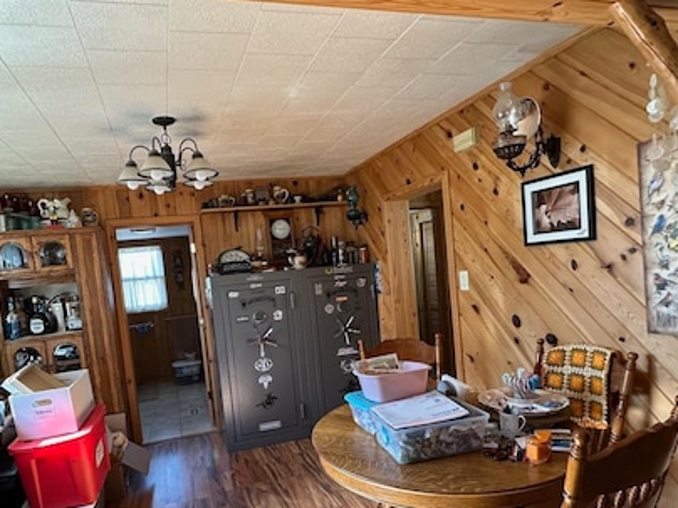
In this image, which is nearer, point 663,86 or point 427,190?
point 663,86

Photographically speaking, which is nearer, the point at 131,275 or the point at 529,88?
the point at 529,88

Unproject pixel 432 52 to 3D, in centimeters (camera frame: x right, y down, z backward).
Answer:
(39, -88, -217)

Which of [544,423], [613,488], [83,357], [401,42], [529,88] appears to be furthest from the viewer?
[83,357]

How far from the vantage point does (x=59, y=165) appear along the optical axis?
3111 mm

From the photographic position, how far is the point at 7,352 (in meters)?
3.24

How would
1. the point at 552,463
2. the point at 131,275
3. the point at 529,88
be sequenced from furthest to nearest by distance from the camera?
the point at 131,275 > the point at 529,88 > the point at 552,463

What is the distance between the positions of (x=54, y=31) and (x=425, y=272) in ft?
14.2

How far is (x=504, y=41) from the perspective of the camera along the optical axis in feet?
7.03

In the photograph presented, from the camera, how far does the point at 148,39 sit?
1.72m

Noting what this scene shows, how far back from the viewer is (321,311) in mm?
3889

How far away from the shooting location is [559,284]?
2.36 m

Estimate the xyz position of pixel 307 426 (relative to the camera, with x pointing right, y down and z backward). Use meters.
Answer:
(-0.29, 1.54, -3.78)

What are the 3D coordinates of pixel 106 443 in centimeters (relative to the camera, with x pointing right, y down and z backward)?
(-154, 126, -266)

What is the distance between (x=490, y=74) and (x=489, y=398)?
5.39 feet

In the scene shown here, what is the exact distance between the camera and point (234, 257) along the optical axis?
3.98 metres

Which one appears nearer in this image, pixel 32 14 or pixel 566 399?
pixel 32 14

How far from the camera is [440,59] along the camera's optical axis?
2.26 m

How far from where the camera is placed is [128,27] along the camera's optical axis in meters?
1.63

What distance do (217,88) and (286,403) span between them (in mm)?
2601

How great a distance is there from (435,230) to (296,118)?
110 inches

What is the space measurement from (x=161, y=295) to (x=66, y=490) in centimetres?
451

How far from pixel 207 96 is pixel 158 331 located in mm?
5048
